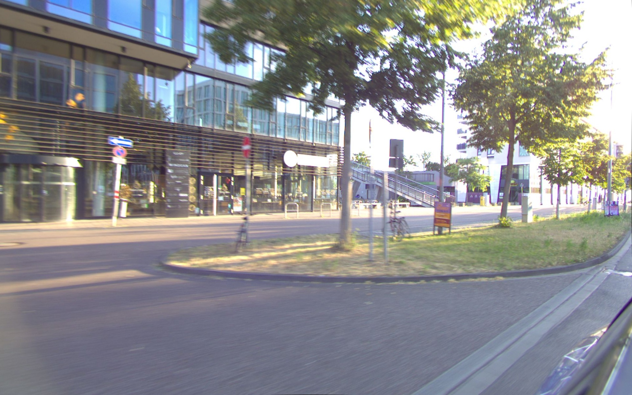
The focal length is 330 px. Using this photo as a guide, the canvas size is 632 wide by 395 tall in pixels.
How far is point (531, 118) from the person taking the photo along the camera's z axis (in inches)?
530

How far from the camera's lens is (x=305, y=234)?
38.0 ft

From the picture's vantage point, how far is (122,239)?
10.2 metres

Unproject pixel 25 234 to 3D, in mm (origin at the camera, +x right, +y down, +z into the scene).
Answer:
(-9290, 1262, 10608)

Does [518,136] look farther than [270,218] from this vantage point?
No

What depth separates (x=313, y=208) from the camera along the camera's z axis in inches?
1046

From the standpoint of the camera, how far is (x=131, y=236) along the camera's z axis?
10.7m

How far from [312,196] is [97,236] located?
62.2ft

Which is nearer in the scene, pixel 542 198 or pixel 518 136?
pixel 518 136

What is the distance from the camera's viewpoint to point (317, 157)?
933 inches

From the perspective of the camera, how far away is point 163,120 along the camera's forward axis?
56.9 feet

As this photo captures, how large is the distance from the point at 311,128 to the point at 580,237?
698 inches

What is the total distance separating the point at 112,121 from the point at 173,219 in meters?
5.39

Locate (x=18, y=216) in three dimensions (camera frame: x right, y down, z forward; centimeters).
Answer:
(-1230, 93, 1368)

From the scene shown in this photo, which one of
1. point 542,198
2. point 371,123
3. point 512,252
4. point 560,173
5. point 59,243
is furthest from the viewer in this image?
point 542,198

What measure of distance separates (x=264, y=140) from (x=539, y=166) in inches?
681

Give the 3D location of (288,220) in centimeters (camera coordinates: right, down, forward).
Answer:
(-121, 134, 1722)

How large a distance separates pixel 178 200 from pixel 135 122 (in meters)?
4.45

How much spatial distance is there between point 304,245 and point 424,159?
74.0 meters

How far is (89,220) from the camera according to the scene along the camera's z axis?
15.2 m

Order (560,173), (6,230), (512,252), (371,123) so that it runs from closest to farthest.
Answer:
1. (371,123)
2. (512,252)
3. (6,230)
4. (560,173)

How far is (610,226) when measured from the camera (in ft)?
43.5
